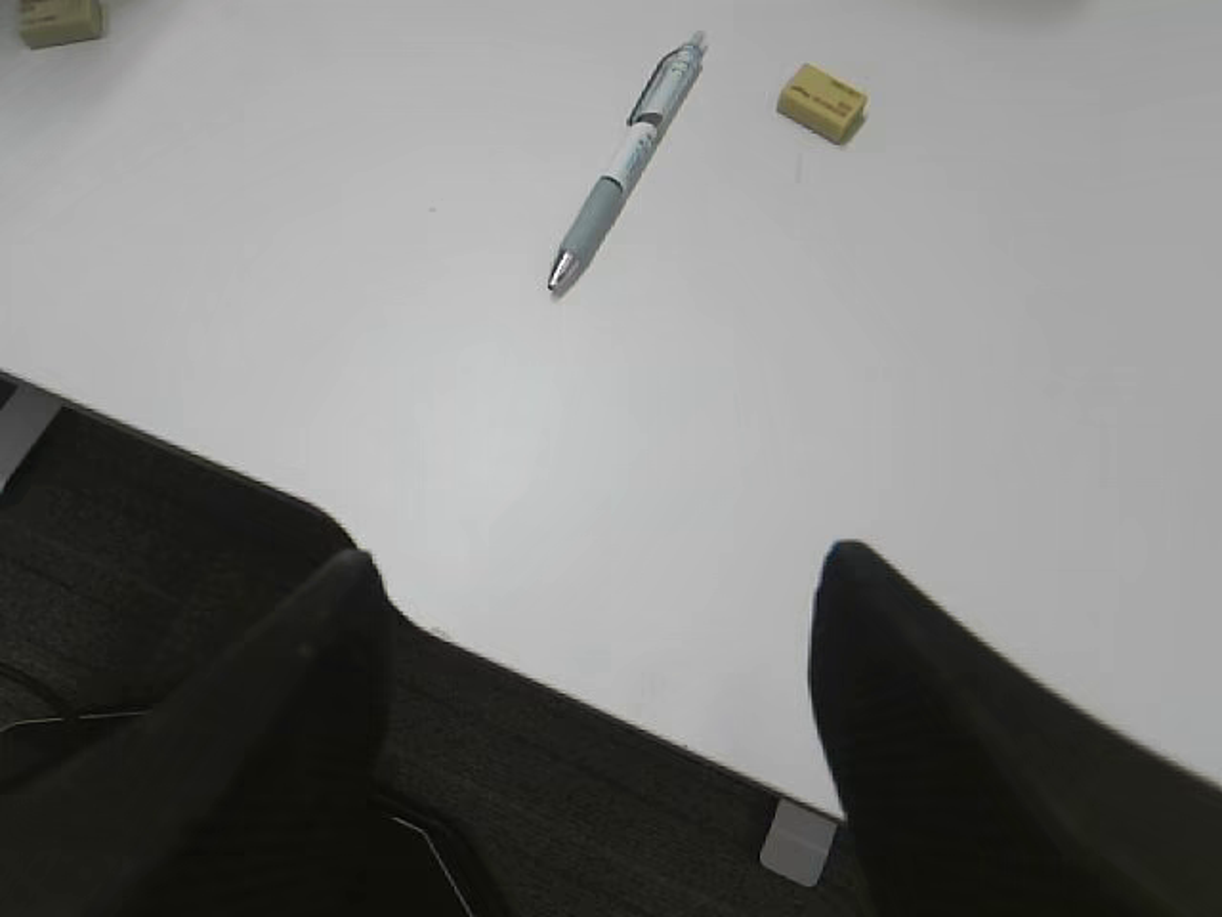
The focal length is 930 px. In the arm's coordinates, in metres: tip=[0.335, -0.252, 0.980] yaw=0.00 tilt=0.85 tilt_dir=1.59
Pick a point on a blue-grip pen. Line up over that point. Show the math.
Blue-grip pen: pixel (625, 170)
Spot straight below the gripper: (612, 814)
Gap right in the image ≈ 0.009 m
Gap up in the image ≈ 0.225 m
Image right, in the arm's axes = (cos(yaw), sin(yaw)) = (cos(0.00), sin(0.00)) = (1.000, 0.000)
Image up, in the arm's axes = (-sin(yaw), cos(yaw)) = (0.000, 1.000)
Move = gap right × image right + gap up × image up = 0.009 × (1.000, 0.000) + 0.225 × (0.000, 1.000) = (0.009, 0.225) m
Target = tip + move = (0.335, -0.252) + (0.009, 0.225) = (0.344, -0.027) m
Length of the move = √(0.009² + 0.225²) = 0.225 m
Lined up already (within 0.02 m)? 0.225 ≥ 0.02, so no
